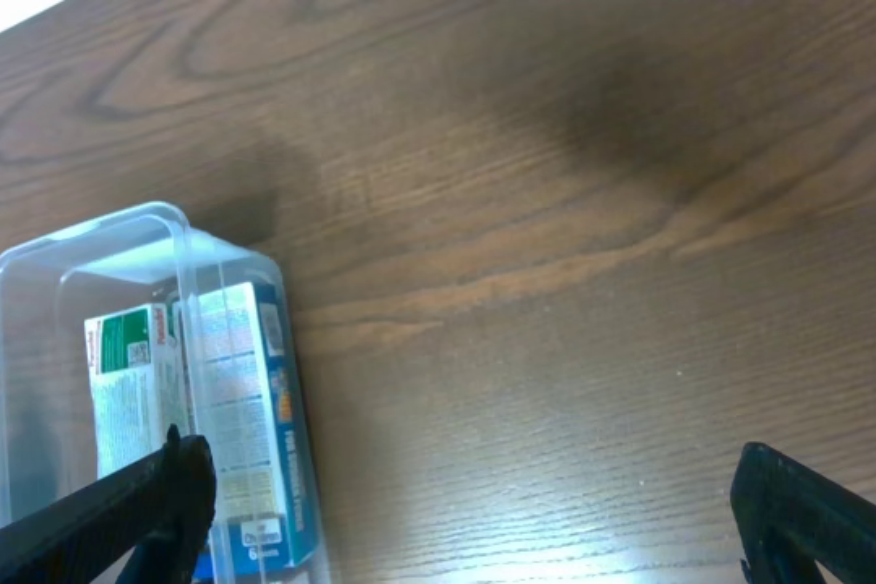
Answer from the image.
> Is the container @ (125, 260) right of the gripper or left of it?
Left.
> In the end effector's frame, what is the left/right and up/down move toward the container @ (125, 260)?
Left 0.194 meters, down 0.035 meters.
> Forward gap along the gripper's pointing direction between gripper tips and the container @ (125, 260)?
Around 0.198 meters.
